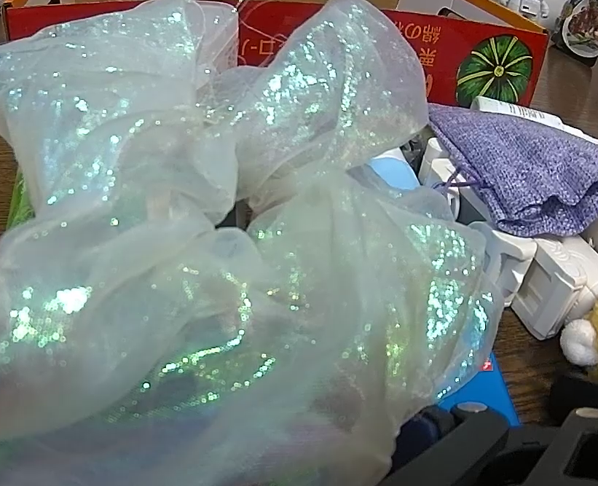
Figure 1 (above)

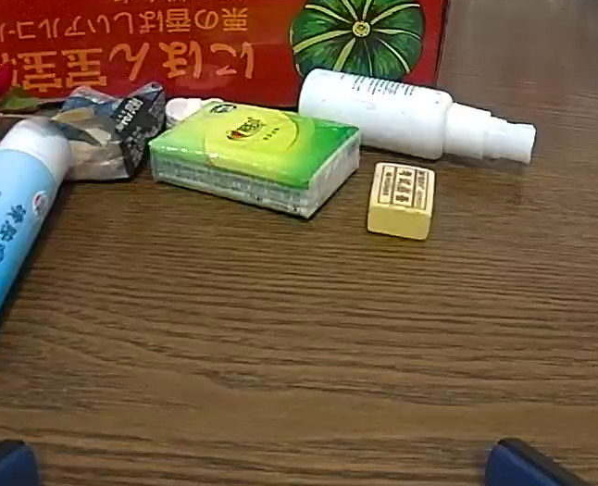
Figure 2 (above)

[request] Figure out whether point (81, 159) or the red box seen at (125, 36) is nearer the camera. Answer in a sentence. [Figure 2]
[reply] From the camera's viewpoint, the closer of the red box seen at (125, 36) and point (81, 159) is point (81, 159).
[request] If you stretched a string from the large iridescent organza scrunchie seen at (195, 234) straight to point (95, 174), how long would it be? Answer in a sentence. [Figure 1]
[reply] The Euclidean distance from the large iridescent organza scrunchie seen at (195, 234) to point (95, 174) measures 2cm.
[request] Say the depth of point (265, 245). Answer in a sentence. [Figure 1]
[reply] In camera coordinates, point (265, 245) has a depth of 8cm.
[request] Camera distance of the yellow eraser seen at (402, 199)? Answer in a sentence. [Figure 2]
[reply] In camera coordinates, the yellow eraser seen at (402, 199) has a depth of 23cm.
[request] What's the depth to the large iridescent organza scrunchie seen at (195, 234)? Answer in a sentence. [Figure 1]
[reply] The photo places the large iridescent organza scrunchie seen at (195, 234) at a depth of 8cm.
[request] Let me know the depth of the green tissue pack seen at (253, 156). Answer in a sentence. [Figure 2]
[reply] The distance between the lens and the green tissue pack seen at (253, 156) is 24cm.
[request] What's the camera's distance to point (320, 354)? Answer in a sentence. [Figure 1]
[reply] The camera is separated from point (320, 354) by 8cm.
